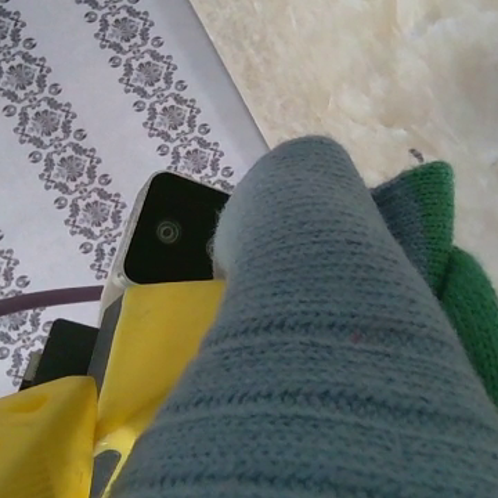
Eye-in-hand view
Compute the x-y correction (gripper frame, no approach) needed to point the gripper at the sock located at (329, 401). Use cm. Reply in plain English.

Aiming the tool tip at the sock located at (329, 401) without moving forward requires 0.5 centimeters to the right and 2.7 centimeters up.

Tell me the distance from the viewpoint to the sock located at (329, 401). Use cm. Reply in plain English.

Measured from the camera, the sock located at (329, 401) is 5.9 centimeters away.

